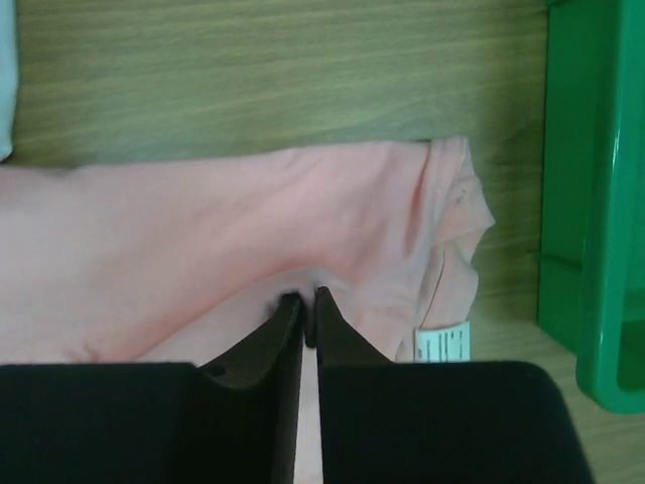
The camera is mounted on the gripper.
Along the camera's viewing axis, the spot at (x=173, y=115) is 18.7 cm out.
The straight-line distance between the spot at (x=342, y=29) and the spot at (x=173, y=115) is 9.0 cm.
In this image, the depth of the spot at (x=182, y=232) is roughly 19.8 cm.
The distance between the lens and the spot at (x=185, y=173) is 19.2 cm.
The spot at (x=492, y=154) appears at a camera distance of 20.9 cm.
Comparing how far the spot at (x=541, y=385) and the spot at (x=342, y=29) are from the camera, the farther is the spot at (x=342, y=29).
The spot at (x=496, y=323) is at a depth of 22.9 cm.
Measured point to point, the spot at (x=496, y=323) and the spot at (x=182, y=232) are 18.1 cm apart.
